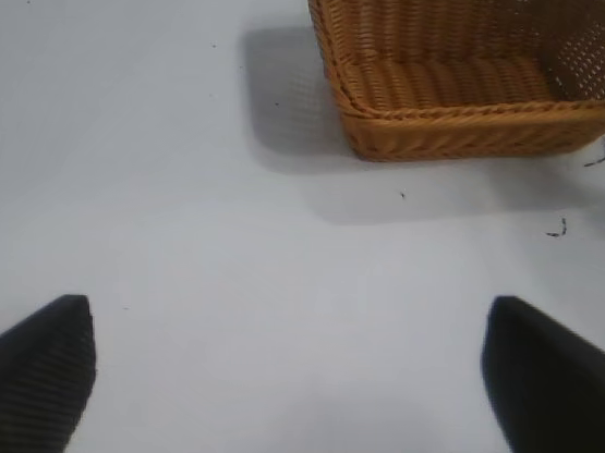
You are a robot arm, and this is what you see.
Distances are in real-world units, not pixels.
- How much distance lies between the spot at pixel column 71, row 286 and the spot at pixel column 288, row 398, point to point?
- about 15.3 cm
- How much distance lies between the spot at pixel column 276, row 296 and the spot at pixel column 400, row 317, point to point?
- about 8.0 cm
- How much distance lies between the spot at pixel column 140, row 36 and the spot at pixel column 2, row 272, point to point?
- about 24.6 cm
